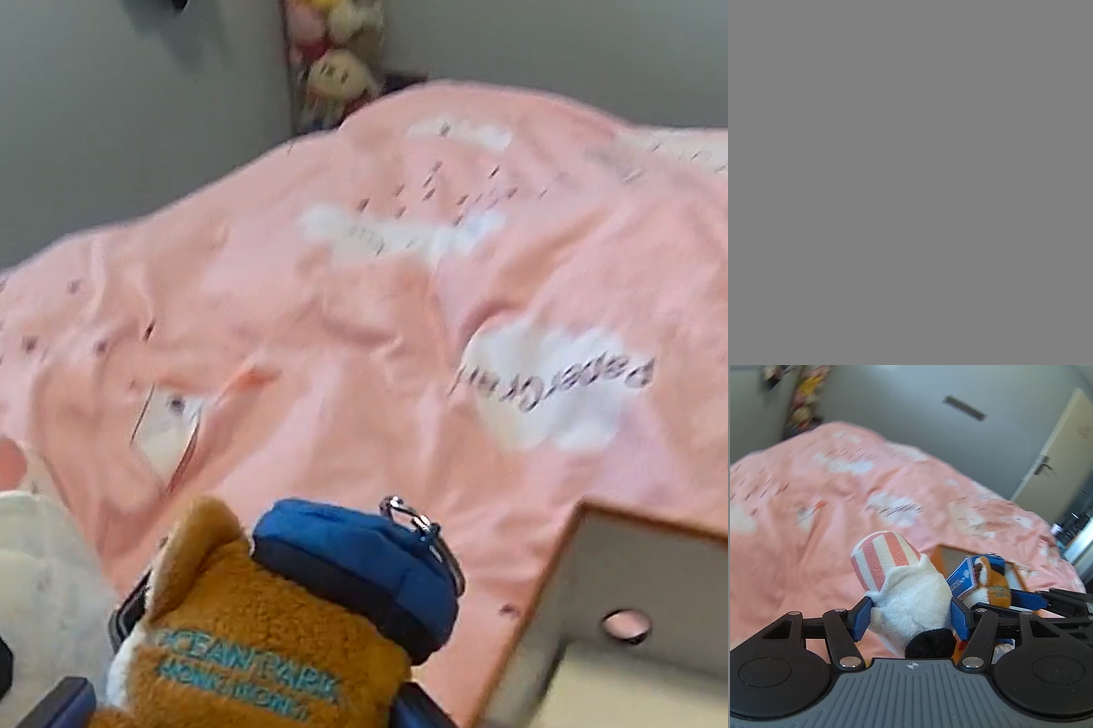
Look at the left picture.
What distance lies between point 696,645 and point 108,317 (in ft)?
1.572

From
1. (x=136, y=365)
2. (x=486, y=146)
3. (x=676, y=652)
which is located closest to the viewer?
(x=676, y=652)

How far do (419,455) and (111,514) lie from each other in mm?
203

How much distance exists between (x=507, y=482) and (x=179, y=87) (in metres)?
1.666

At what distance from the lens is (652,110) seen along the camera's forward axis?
1.908 m

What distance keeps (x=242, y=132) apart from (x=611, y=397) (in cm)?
180.5

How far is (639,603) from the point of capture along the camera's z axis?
13.60 inches

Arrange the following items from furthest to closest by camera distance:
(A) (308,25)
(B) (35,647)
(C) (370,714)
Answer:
(A) (308,25)
(B) (35,647)
(C) (370,714)

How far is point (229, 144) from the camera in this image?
2.103 m

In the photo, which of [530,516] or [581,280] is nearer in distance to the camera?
[530,516]

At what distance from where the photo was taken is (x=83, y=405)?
0.506m

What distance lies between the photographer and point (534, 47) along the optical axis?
6.551 ft

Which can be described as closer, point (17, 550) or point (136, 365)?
point (17, 550)

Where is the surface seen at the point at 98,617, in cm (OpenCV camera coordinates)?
(-6.1, 5.8, 17.1)

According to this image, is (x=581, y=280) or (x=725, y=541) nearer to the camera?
(x=725, y=541)

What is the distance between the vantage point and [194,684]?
12.3 cm

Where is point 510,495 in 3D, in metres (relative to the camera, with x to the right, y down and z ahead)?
(0.095, 0.082, 0.509)

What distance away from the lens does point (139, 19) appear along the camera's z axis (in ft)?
5.698

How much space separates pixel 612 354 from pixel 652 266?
111 millimetres

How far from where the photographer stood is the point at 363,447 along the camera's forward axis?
1.700ft

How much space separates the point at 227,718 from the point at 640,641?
0.291 meters

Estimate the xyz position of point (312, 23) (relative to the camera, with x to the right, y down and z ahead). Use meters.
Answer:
(-0.114, -0.950, 2.082)

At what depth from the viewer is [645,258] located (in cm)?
61.2
